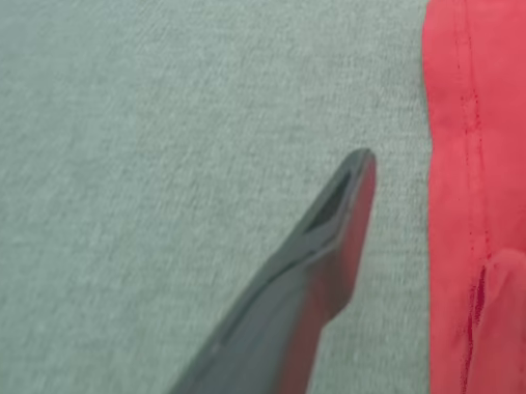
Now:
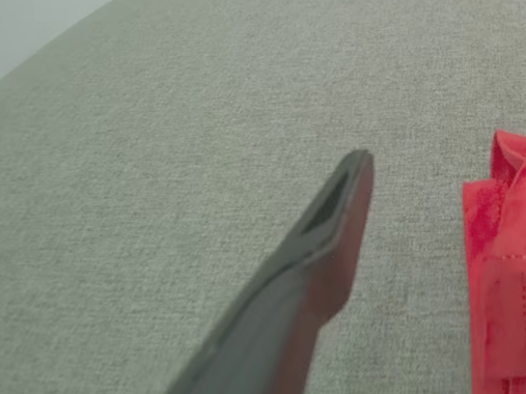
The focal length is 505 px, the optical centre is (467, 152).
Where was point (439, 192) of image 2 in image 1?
[377, 125]
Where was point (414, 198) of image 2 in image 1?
[349, 131]
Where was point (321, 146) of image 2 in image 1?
[246, 71]
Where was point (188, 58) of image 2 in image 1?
out of view
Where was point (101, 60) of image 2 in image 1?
out of view
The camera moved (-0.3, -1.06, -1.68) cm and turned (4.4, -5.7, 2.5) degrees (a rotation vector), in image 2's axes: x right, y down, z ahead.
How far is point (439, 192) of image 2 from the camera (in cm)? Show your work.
Match in image 1: (377, 125)
Lens distortion: small
Without the rotation = (377, 125) rotated by (-4.4, 5.7, -2.5) degrees = (428, 167)
Shift in y = 167 - 192 = -25 px
Pixels from centre = 167 - 152 = 15 px
Depth = (focal length * move down - pixels from centre * move ahead) / shift = (505 * (-1.06) - 15 * (-1.68)) / (-25) = (-535.3 - (-25.2)) / (-25) = -510.1 / (-25) = 20.4 cm
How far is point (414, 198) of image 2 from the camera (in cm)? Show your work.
Match in image 1: (349, 131)
Lens distortion: small
Without the rotation = (349, 131) rotated by (-4.4, 5.7, -2.5) degrees = (401, 174)
Shift in y = 174 - 198 = -24 px
Pixels from centre = 174 - 152 = 22 px
Depth = (focal length * move down - pixels from centre * move ahead) / shift = (505 * (-1.06) - 22 * (-1.68)) / (-24) = (-535.3 - (-36.96)) / (-24) = -498.34 / (-24) = 20.8 cm
